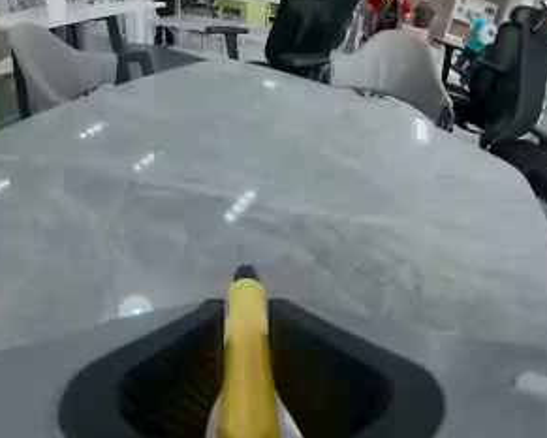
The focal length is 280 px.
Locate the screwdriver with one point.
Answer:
[249, 371]

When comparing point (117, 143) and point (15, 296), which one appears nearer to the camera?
point (15, 296)

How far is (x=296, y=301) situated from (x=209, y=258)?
70mm

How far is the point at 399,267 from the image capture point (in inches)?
9.28

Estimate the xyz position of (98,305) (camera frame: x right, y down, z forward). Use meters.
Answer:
(-0.113, 0.062, 0.169)

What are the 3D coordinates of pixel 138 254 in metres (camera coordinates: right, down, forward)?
(-0.100, 0.029, 0.201)

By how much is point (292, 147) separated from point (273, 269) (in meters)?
0.173

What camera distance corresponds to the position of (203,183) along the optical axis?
266mm

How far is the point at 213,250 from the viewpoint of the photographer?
217mm

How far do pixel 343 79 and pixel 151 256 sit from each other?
109.9 cm

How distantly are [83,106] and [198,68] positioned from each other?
0.791 ft

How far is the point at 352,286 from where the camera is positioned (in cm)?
21.8

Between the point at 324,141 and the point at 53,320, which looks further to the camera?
the point at 324,141

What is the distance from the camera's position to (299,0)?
1142 mm

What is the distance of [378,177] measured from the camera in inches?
12.60

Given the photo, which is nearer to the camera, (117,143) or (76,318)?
(76,318)

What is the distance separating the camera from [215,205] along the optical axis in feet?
0.819

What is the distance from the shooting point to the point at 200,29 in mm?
2481
